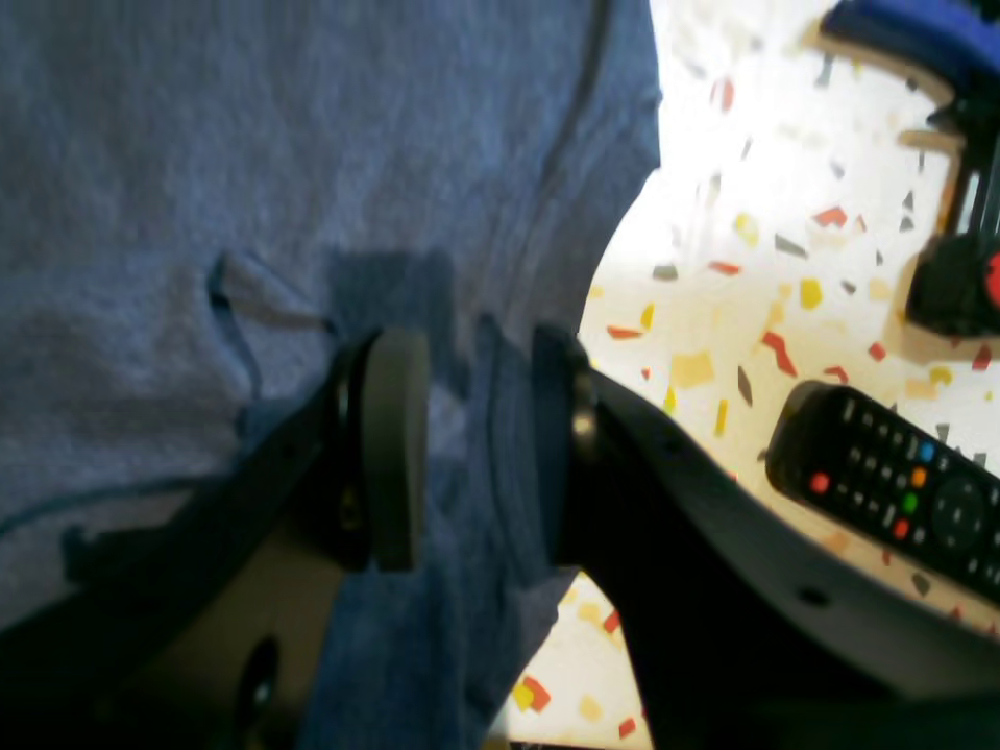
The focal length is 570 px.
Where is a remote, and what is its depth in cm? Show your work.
Position in the image: (858, 464)
Endpoints: (906, 556), (960, 455)
Apparent span = √((960 - 906)² + (556 - 455)²) = 115 px
Physical span ≈ 4.5 cm
Depth = focal length · physical span / apparent span = 570 · 4.5 / 115 = 22.3 cm
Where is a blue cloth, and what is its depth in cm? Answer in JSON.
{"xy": [339, 167], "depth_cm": 17.5}
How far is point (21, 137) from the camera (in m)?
0.151
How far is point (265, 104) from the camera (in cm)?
16.9
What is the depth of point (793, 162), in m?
0.225
